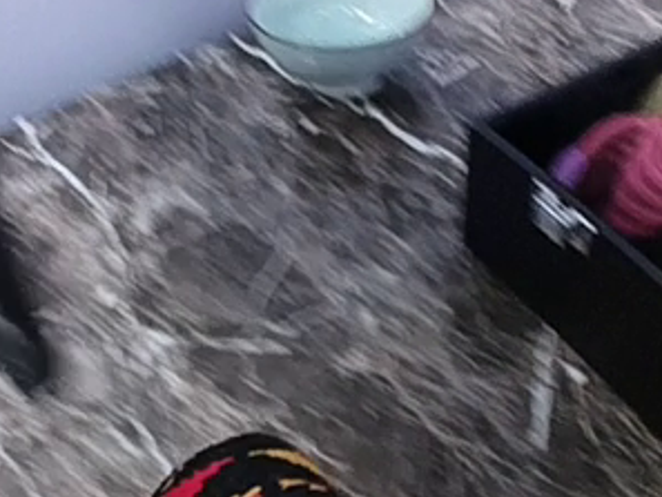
Q: So how far away from us is the spot at pixel x=117, y=134 in this picture?
A) 4.4 in
B) 9.0 in
C) 38.1 in
D) 18.5 in
A: D)
Q: How far into the scene is the spot at pixel x=157, y=368, counting from the camera?
A) 64.0 in
B) 13.6 in
C) 29.5 in
A: B)
Q: Does the camera see the spot at pixel x=520, y=244 at a greater distance than the spot at pixel x=487, y=85?
A) No
B) Yes
A: A)
Q: Camera-to-spot at pixel x=560, y=264 range?
A) 6.1 in
B) 1.5 in
C) 3.0 in
D) 12.4 in
A: D)
